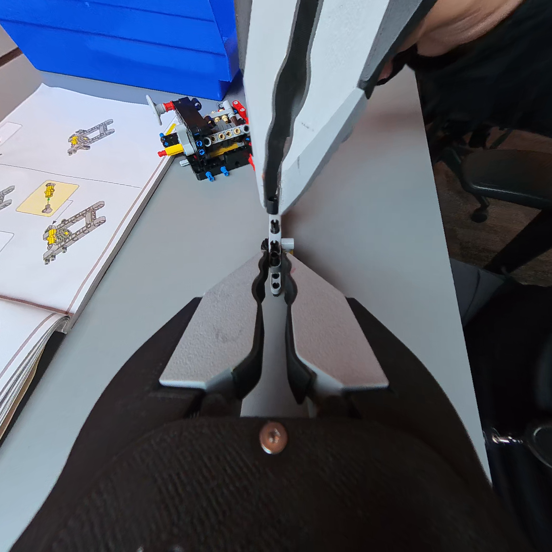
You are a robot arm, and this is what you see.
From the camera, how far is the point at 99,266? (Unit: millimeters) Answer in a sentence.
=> From the lens, the point at 99,266 is about 181 mm away.
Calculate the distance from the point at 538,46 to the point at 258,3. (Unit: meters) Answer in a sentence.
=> The distance separating the point at 538,46 and the point at 258,3 is roughly 0.189 m.
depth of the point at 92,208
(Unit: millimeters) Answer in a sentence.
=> From where the picture was taken, the point at 92,208 is about 207 mm away.
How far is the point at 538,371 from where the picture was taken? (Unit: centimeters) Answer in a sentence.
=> The camera is separated from the point at 538,371 by 18.5 cm.
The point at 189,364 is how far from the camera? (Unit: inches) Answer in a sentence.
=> In this image, the depth of the point at 189,364 is roughly 2.7 in.
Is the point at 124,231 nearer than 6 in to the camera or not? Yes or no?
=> no
